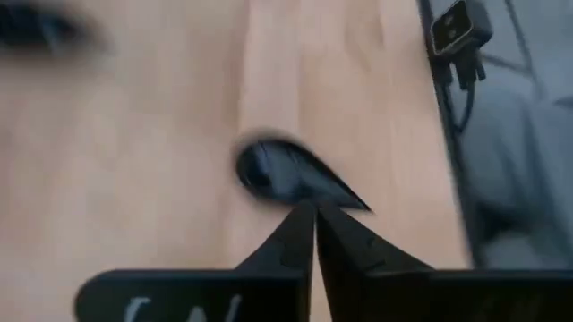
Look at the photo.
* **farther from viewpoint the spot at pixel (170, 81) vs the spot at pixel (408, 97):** The spot at pixel (408, 97)
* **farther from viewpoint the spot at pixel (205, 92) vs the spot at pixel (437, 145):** The spot at pixel (437, 145)
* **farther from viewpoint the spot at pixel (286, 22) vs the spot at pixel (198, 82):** The spot at pixel (286, 22)
